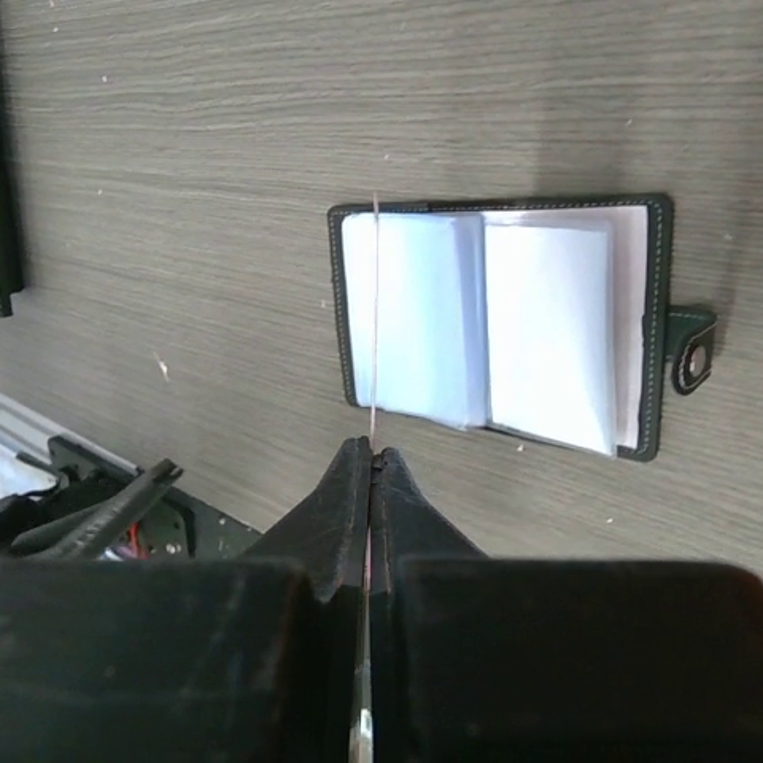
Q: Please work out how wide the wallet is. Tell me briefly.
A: The real-world width of the wallet is close to 10cm.
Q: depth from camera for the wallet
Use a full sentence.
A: From where the picture was taken, the wallet is about 26cm away.
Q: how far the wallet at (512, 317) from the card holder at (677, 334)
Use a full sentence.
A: In the real scene, the wallet at (512, 317) and the card holder at (677, 334) are separated by 6cm, point to point.
